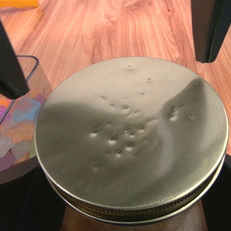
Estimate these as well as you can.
Looking at the image, how far left or right of the fingertips is the round gold lid located at column 130, row 134? 0.001 meters left
